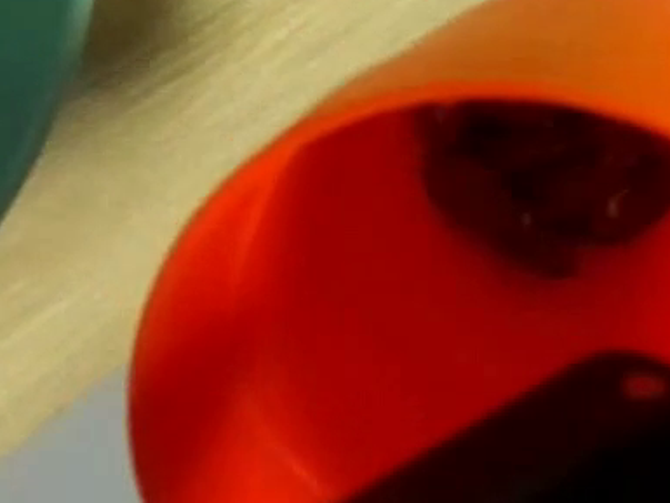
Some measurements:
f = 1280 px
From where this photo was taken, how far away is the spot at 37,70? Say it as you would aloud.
eighteen centimetres
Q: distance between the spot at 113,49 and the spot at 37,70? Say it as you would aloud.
fourteen centimetres
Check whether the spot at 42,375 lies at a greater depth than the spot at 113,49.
yes
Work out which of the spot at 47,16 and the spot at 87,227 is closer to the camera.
the spot at 47,16
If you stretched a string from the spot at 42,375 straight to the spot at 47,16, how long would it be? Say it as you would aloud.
twenty-four centimetres
